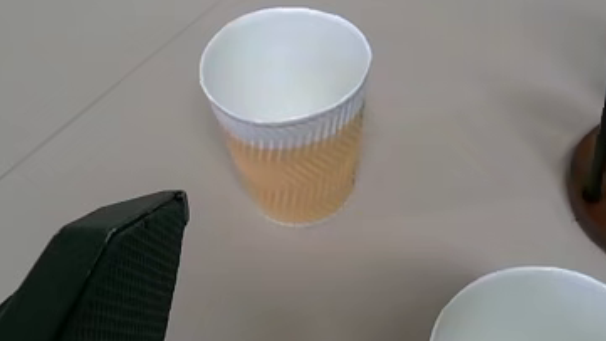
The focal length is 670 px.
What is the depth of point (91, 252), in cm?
7.3
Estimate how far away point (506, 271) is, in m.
0.206
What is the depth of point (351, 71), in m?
0.283
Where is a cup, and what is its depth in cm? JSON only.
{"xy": [286, 69], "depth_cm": 30.5}
